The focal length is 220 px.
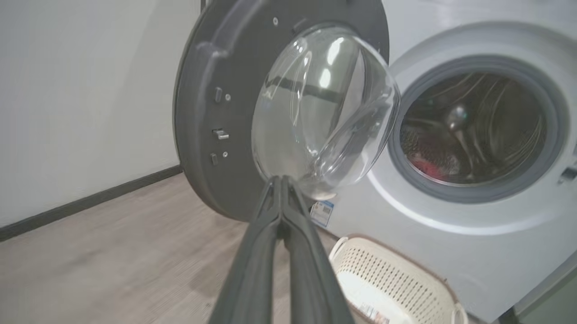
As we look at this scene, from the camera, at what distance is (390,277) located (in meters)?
0.61

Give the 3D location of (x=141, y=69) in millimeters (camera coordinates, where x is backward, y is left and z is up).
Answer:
(-750, 503, 298)

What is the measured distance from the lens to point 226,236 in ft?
2.52

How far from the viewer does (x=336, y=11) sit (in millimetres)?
296

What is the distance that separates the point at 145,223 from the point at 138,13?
2.277 ft

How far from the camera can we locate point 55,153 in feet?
2.15

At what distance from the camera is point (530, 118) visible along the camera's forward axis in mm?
410

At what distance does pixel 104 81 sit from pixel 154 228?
0.51 meters

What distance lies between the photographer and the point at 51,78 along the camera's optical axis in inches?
22.26

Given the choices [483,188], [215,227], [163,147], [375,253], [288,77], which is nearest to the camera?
[288,77]

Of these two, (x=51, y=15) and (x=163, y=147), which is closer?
(x=51, y=15)

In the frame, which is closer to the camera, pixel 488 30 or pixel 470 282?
pixel 488 30

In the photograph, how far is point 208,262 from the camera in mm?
667

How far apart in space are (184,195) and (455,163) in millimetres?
953

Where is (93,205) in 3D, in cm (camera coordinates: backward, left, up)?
(-80.6, 72.9, -18.9)

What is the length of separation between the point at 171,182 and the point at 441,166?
3.347 ft

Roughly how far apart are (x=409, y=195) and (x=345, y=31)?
482 millimetres

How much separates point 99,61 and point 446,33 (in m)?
0.91

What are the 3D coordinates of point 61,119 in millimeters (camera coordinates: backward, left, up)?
(-629, 673, 108)

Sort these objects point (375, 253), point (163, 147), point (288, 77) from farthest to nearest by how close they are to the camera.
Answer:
1. point (163, 147)
2. point (375, 253)
3. point (288, 77)

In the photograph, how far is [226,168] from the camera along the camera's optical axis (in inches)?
11.61

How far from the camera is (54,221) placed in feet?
2.37

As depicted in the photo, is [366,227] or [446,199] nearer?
[446,199]
